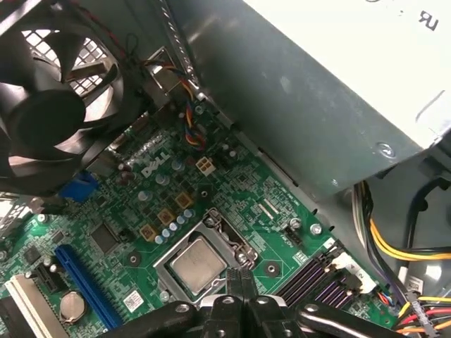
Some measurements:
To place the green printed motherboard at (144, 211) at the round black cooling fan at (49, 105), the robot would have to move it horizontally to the left in the image.
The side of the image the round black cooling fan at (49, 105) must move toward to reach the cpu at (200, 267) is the right.
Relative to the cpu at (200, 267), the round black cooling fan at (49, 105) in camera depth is closer.
